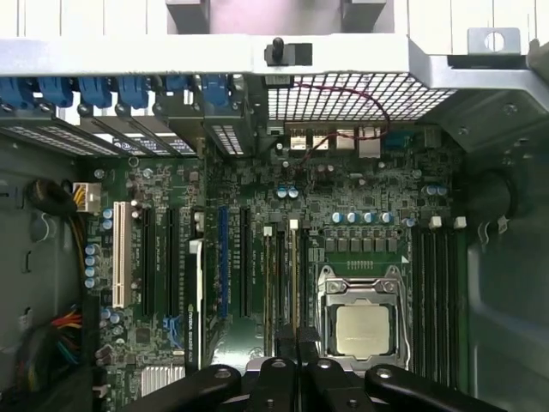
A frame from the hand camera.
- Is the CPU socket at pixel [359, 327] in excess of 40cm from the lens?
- no
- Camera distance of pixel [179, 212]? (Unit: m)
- 0.286m
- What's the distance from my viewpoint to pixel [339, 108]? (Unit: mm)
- 226mm
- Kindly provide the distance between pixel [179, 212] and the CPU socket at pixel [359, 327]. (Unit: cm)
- 17.7cm
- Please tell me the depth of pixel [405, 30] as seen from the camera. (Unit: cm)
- 31.4cm
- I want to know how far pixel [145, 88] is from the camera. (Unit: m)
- 0.172m
